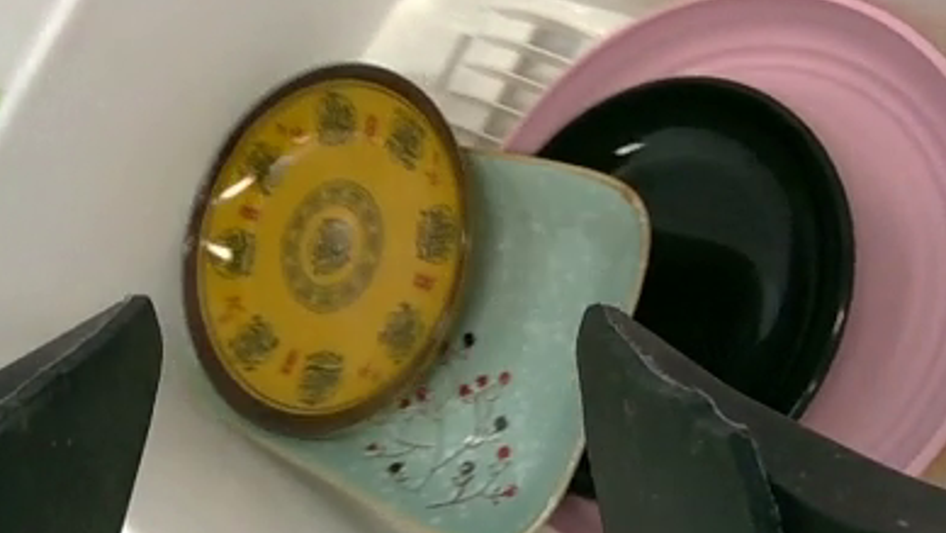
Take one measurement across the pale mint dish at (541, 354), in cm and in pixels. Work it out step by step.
Real size ≈ 14.2 cm
Edges: (371, 506), (627, 191)
Size in the image = √((627 − 371)² + (506 − 191)²) = 406 px
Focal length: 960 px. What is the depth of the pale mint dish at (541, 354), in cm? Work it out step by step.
Depth = focal length × real size / size in the image = 960 × 14.2 / 406 = 33.6 cm
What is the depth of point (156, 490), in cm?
29.8
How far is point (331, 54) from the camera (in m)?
0.462
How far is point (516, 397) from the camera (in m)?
0.311
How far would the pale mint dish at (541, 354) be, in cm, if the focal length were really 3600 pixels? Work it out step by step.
Depth = focal length × real size / size in the image = 3600 × 14.2 / 406 = 125.9 cm
